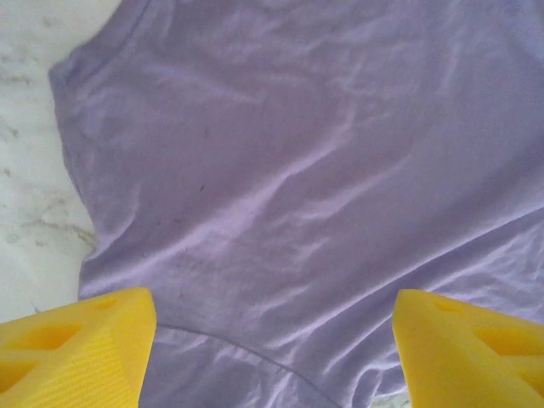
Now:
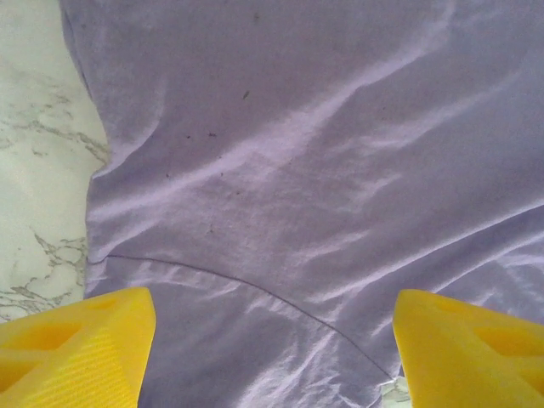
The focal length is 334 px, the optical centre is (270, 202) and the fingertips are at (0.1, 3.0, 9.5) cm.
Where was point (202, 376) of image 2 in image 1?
out of view
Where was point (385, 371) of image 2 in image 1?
[338, 404]
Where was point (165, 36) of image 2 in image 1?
[138, 152]
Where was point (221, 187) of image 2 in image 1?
[186, 259]
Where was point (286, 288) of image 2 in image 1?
[246, 338]
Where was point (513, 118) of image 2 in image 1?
[413, 188]
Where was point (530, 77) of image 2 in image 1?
[419, 157]
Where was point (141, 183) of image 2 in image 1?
[122, 262]
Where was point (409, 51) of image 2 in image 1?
[323, 147]
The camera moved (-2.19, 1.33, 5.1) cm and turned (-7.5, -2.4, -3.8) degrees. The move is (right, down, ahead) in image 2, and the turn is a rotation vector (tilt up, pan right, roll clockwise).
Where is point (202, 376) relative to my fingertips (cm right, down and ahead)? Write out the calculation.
In image 1: out of view, so can't triangulate
Depth by eye ≈ 20.4 cm
Right of the camera = (x − centre x) × depth ÷ focal length = (202 − 270) × 20.4 ÷ 334 = -4.2 cm
Down from the camera = (y − centre y) × depth ÷ focal length = (376 − 202) × 20.4 ÷ 334 = 10.6 cm
From the fingertips = (right, down, depth) − fingertips = (-4.2, 10.6, 20.4) − (0.1, 3.0, 9.5) = (-4.3, 7.6, 10.9) cm
Between the fingers? no
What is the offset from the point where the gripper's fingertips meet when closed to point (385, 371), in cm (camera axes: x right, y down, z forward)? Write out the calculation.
In image 1: (338, 404)
Lens distortion: small
With the camera's turn undone = (338, 404) rotated by (7.5, 2.4, 3.8) degrees = (336, 354)
Parallax in x = 336 − 385 = -49 px
Pixels from centre = 336 − 270 = 66 px
Depth = (focal length × move right − pixels from centre × move ahead) ÷ parallax = (334 × (-2.19) − 66 × 5.1) ÷ (-49) = (-731.46 − 336.6) ÷ (-49) = -1068.06 ÷ (-49) = 21.8 cm
Right of the camera = (x − centre x) × depth ÷ focal length = (385 − 270) × 21.8 ÷ 334 = 7.5 cm
Down from the camera = (y − centre y) × depth ÷ focal length = (371 − 202) × 21.8 ÷ 334 = 11.0 cm
From the fingertips = (right, down, depth) − fingertips = (7.5, 11.0, 21.8) − (0.1, 3.0, 9.5) = (7.4, 8.0, 12.3) cm
Between the fingers? no
